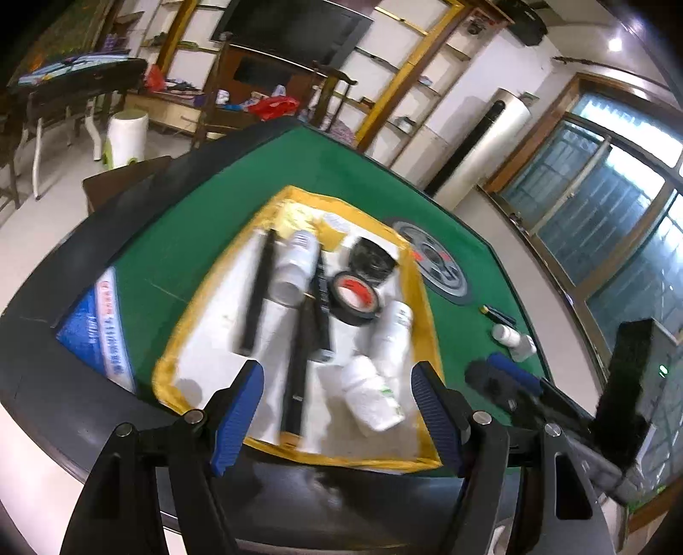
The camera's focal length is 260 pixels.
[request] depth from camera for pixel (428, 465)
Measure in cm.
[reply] 13.5 centimeters
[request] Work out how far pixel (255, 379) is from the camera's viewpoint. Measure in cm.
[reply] 9.9 centimeters
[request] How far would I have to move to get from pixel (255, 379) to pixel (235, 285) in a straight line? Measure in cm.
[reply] 12.7 centimeters
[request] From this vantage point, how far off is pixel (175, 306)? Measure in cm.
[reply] 17.0 centimeters
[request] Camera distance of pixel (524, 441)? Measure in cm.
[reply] 6.2 centimeters
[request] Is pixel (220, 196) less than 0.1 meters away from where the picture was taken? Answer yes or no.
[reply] no
